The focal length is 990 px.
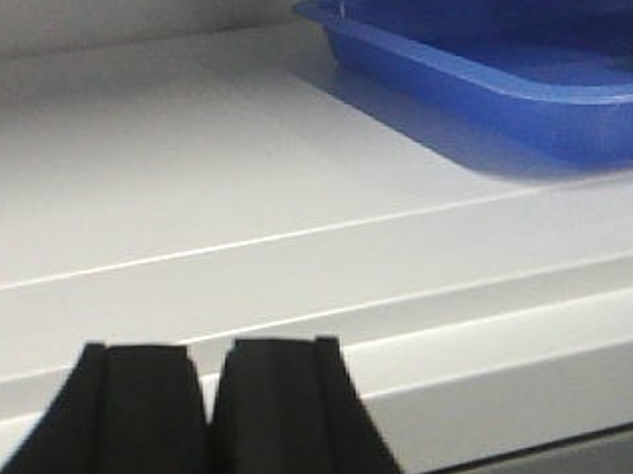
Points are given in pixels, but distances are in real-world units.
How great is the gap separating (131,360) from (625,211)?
23.6 centimetres

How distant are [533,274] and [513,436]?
0.04 m

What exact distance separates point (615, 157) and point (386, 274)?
10.9 cm

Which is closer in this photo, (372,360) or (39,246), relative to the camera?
(372,360)

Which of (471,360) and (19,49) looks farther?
(19,49)

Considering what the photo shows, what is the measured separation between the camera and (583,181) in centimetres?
33.7

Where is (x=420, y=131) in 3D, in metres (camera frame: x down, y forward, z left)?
(-0.042, 0.400, -0.041)

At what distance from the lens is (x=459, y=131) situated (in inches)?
15.57

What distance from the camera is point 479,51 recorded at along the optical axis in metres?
0.52

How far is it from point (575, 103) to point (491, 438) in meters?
0.12

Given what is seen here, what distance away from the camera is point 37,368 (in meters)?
0.24

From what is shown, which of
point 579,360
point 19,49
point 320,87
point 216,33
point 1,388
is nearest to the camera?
point 1,388

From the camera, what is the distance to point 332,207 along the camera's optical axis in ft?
1.08

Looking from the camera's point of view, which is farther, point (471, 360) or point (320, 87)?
point (320, 87)

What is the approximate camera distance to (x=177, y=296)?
0.27m

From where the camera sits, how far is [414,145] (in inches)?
15.16

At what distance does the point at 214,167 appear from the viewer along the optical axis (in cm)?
37.6

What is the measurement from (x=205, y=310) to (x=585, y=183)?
142 mm

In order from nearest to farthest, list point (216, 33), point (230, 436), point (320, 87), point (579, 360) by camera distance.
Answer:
point (230, 436) → point (579, 360) → point (320, 87) → point (216, 33)

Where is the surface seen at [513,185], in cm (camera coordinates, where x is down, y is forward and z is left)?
(-1.7, 33.8, -6.5)

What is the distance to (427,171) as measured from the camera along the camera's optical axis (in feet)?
1.17

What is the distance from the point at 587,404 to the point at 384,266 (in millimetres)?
64

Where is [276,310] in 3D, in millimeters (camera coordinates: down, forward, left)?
(19, 264, 11)
